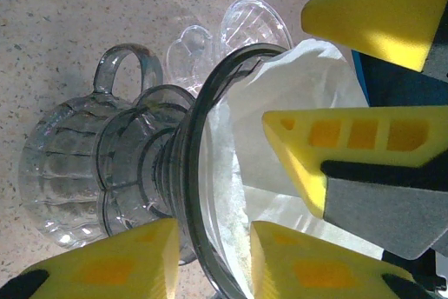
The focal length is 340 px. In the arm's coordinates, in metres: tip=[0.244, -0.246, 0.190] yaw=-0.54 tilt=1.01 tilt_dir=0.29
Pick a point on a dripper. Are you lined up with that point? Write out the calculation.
Dripper: at (189, 166)
Spot straight below the gripper: (213, 237)
Error right in the image ≈ -0.005 m
Error up in the image ≈ 0.019 m
Image right, in the arm's axes = (cos(yaw), sin(yaw)) = (cos(-0.54), sin(-0.54)) = (0.858, -0.514)
Image up, in the arm's axes = (-sin(yaw), cos(yaw)) = (0.514, 0.858)
Move = error right * image right + error up * image up = -0.005 * (0.858, -0.514) + 0.019 * (0.514, 0.858) = (0.005, 0.019) m
New position = tip + move = (0.244, -0.246) + (0.005, 0.019) = (0.249, -0.227) m
Length of the move = sqrt(0.005^2 + 0.019^2) = 0.01965 m
Lined up (within 0.02 m)? 0.01965 < 0.02, so yes
